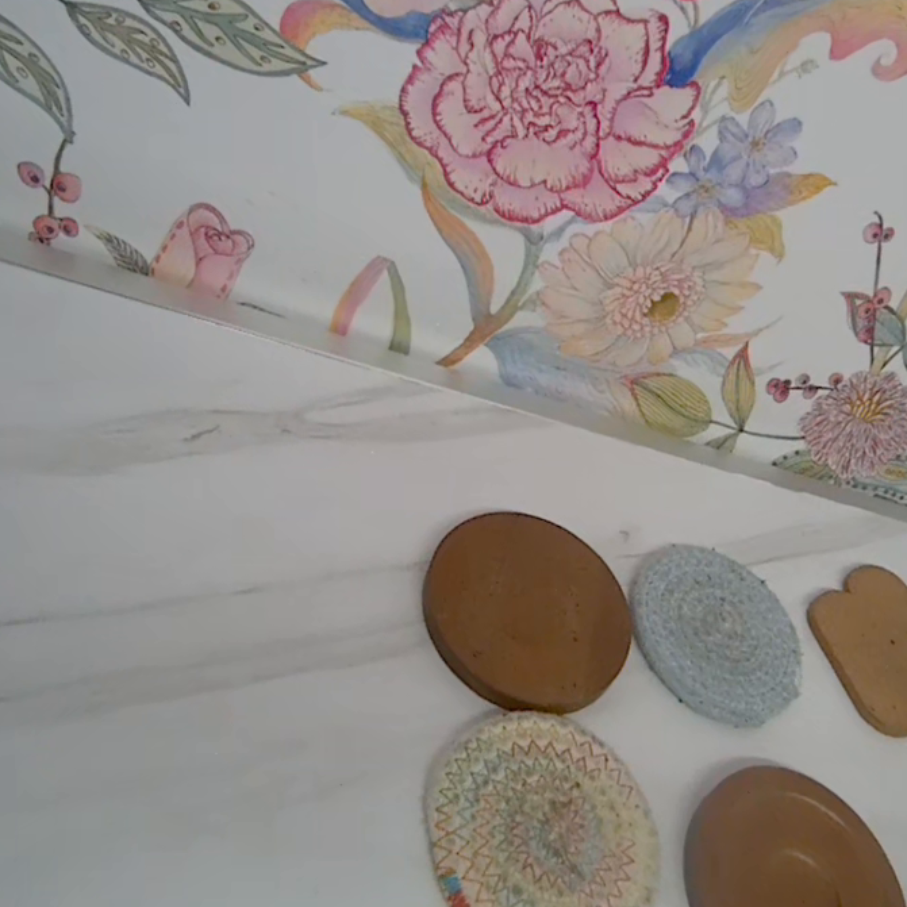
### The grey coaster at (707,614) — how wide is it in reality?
~0.103 m.

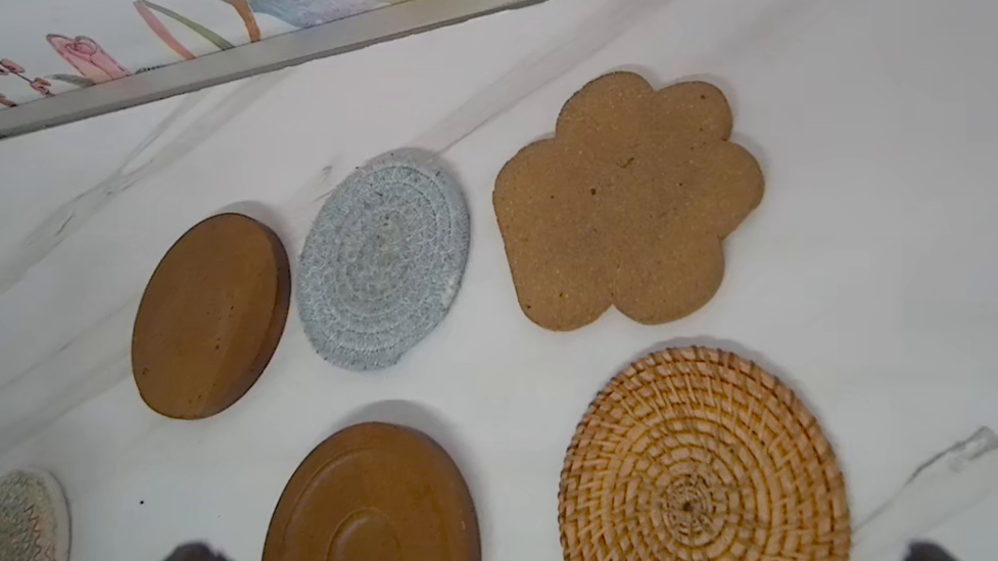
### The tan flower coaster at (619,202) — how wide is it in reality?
~0.120 m.

